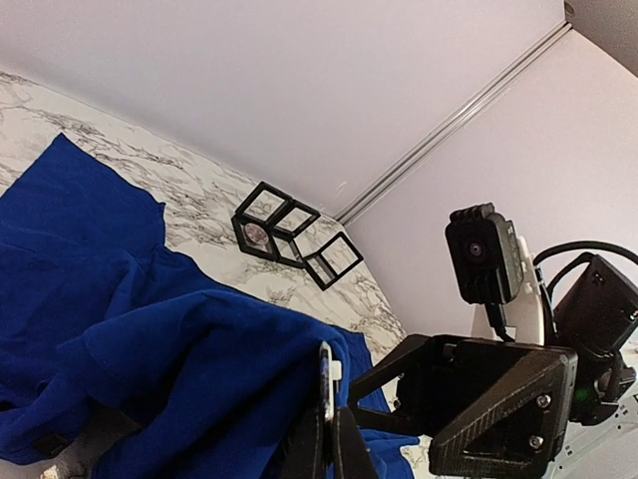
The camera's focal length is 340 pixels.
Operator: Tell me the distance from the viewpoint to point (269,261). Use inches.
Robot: 20.5 inches
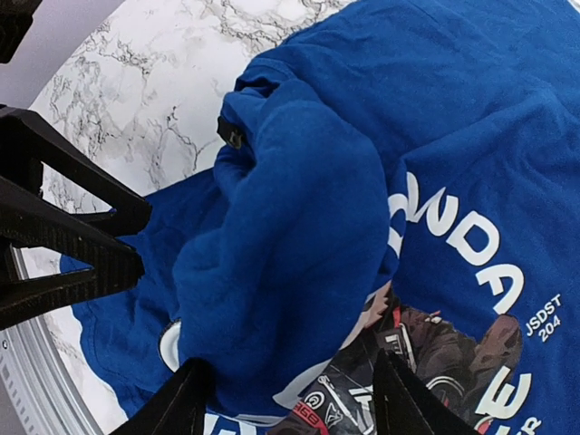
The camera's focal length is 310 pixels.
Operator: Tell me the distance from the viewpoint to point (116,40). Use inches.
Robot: 11.4 inches
